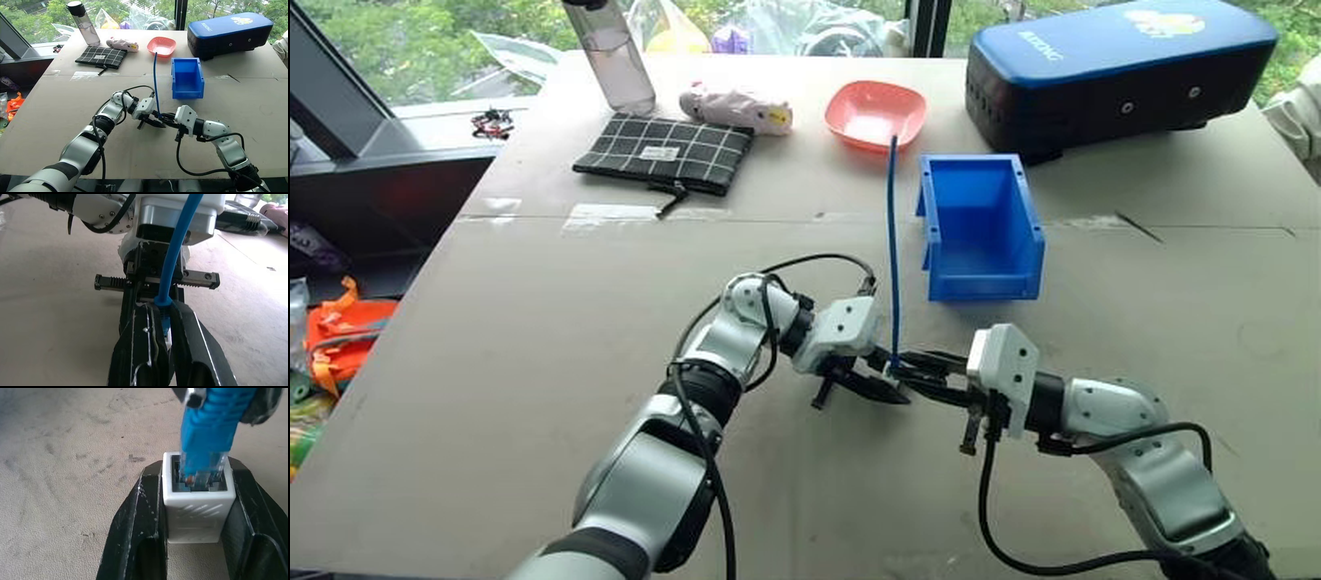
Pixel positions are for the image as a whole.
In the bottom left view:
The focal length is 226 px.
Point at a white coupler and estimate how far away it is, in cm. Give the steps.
Pixel: (198, 502)
Opposite edges: (163, 497), (235, 497)
Span in the image = 235 - 163 = 72 px
True span ≈ 2.3 cm
Depth = focal length · true span / span in the image = 226 · 2.3 / 72 = 7.2 cm
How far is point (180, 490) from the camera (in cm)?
7.3
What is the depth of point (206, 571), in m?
0.08
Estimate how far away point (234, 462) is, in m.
0.10
